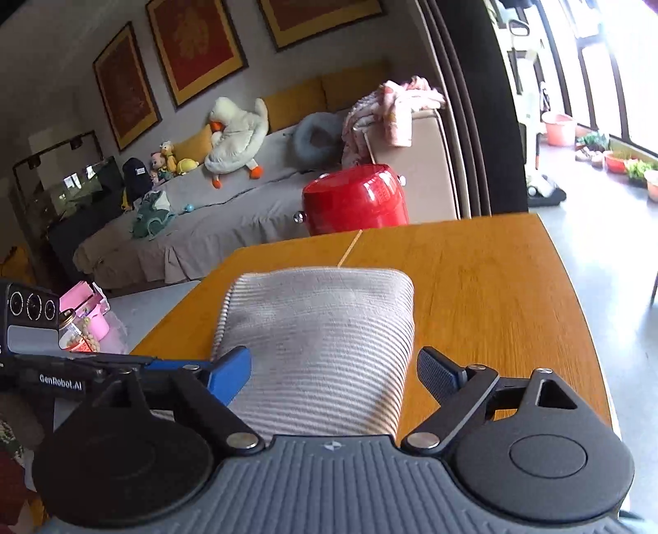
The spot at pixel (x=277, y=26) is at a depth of 4.4 ft.
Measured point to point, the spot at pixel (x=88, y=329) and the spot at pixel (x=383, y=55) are 5.9 ft apart.
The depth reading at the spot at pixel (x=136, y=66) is 5.5 ft.
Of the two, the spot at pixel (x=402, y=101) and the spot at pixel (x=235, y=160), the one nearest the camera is the spot at pixel (x=402, y=101).
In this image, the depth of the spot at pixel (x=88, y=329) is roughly 2.2 ft.
